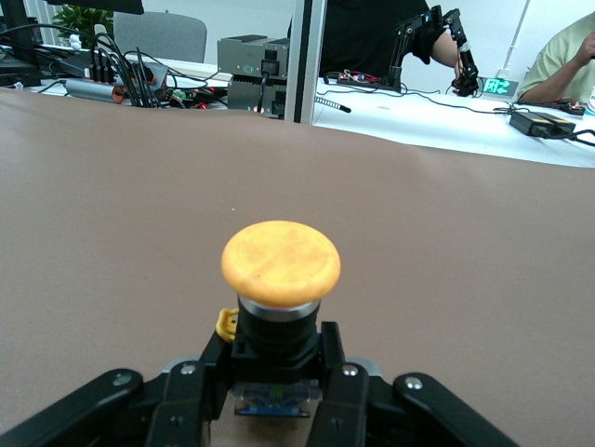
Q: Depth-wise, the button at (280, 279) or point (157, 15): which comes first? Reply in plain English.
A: Depth-wise, of the button at (280, 279) and point (157, 15), the nearer is the button at (280, 279).
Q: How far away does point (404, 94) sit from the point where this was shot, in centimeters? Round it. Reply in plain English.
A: Point (404, 94) sits 105 cm from the camera.
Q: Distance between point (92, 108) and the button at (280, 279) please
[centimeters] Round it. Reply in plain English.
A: The segment joining point (92, 108) and the button at (280, 279) has a length of 61 cm.
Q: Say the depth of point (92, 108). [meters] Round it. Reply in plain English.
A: The camera sees point (92, 108) at a depth of 0.58 m.
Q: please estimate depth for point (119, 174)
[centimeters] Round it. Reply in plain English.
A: Point (119, 174) appears at a camera distance of 37 cm.
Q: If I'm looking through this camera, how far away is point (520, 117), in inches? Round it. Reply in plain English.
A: In this image, the depth of point (520, 117) is roughly 32 in.
